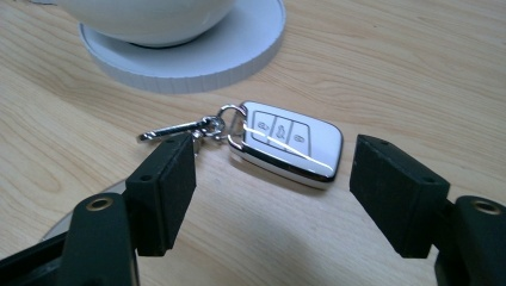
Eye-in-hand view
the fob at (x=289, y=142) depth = 15 centimetres
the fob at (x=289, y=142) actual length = 6 centimetres
